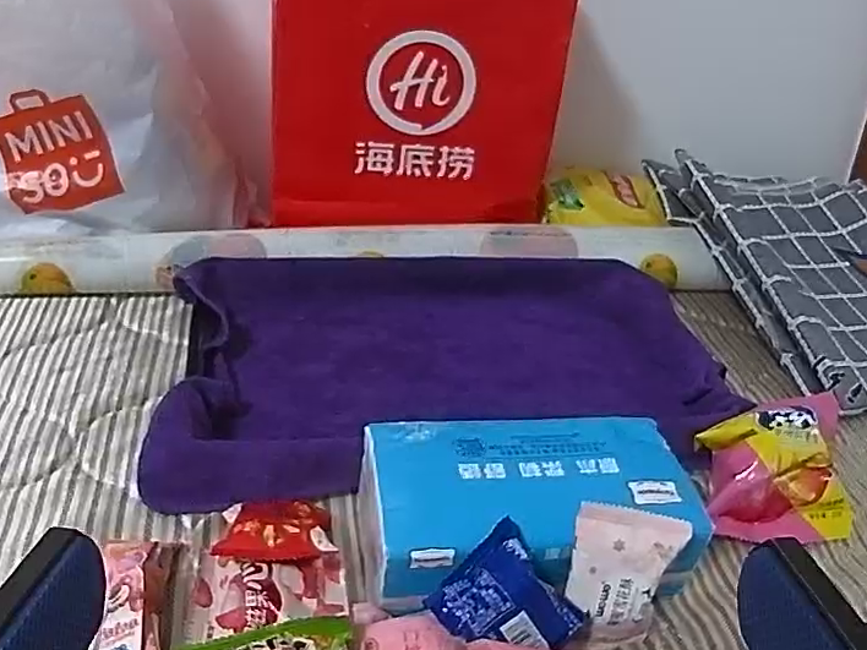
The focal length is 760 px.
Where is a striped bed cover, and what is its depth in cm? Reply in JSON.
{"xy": [15, 421], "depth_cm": 41.3}
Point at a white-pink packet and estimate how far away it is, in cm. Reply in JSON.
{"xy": [621, 568], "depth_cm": 30.1}
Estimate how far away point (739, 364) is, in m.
0.55
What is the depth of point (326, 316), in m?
0.54
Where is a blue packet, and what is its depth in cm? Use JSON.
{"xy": [505, 586], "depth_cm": 28.5}
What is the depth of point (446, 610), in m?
0.28
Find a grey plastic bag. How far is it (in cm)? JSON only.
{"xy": [39, 76], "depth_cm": 45.3}
